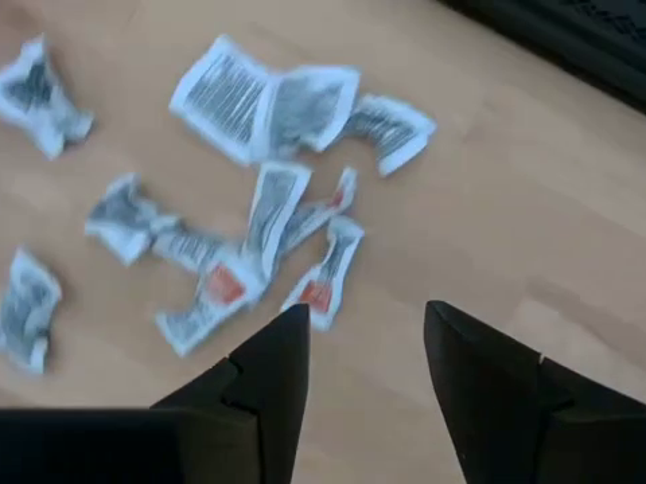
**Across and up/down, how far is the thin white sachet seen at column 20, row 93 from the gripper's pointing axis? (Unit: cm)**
left: 17.0, then up: 5.0

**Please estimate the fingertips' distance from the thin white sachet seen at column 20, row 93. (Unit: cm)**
22.9

